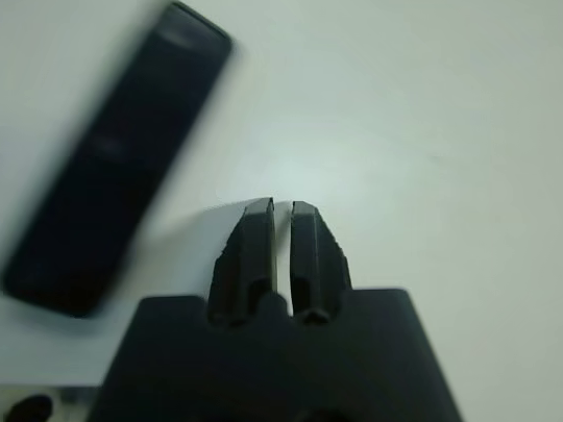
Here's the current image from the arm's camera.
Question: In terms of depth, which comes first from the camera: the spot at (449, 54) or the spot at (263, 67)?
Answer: The spot at (263, 67) is nearer the lens.

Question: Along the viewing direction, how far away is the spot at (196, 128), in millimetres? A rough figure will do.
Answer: Looks like 104 mm.

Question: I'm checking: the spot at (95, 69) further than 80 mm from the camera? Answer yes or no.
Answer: Yes.

